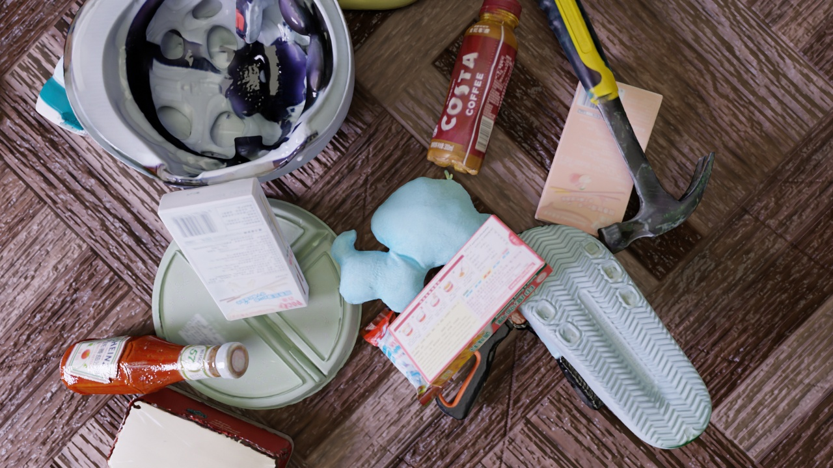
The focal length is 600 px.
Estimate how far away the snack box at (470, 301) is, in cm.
56.8
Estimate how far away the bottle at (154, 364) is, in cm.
59.4
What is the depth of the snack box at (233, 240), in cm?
55.3
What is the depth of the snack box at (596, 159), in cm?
61.2
